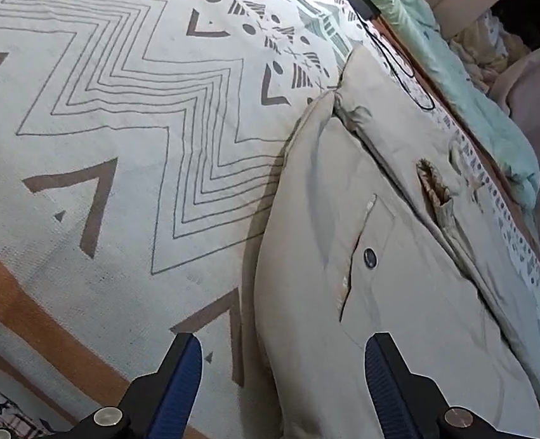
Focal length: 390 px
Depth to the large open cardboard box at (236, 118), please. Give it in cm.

large open cardboard box not visible

At what distance from the camera does the beige jacket at (379, 281) appear? Give it in cm.

approx. 26.4 cm

Locate the patterned bedspread and estimate the distance from the camera (cm).

(37, 65), 15.1 cm

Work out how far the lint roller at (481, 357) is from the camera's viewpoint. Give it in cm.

no lint roller in this image

